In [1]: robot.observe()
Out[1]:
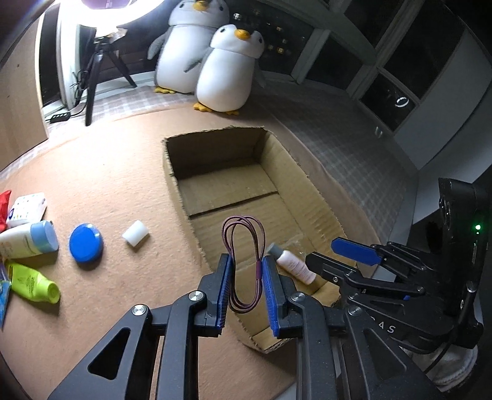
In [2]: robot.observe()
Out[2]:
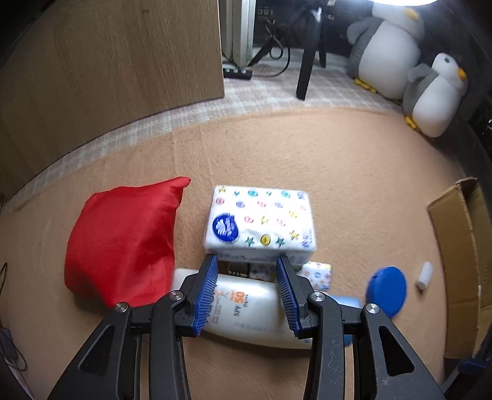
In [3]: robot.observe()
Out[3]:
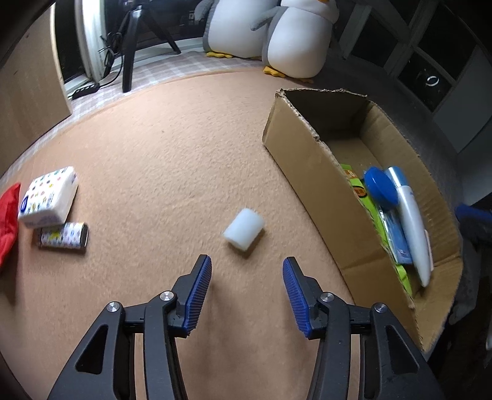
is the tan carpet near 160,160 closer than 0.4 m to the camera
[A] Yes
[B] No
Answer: A
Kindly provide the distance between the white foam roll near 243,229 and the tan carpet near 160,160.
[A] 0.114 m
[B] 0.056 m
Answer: A
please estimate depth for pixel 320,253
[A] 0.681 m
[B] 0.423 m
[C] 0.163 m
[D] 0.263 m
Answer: C
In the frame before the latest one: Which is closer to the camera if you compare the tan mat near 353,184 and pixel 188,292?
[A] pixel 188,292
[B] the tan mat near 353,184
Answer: A
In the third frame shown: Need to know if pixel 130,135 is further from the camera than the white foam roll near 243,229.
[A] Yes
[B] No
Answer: A
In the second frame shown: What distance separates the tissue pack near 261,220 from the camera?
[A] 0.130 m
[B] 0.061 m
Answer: A
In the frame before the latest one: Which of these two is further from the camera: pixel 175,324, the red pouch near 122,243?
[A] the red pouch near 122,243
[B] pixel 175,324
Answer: A
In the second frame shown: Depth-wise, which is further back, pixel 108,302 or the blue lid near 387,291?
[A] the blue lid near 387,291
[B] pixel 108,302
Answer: A
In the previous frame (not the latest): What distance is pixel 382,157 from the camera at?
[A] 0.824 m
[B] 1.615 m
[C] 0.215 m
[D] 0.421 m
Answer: C
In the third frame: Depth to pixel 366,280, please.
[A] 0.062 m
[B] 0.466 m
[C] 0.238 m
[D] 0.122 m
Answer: D
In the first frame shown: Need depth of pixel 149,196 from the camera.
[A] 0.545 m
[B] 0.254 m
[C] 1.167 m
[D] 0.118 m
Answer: B
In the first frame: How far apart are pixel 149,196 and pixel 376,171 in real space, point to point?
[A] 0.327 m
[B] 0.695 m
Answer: B
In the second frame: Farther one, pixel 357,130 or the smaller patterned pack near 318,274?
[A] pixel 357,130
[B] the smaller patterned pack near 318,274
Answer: A
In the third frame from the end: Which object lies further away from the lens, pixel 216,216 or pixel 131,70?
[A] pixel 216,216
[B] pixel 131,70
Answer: B
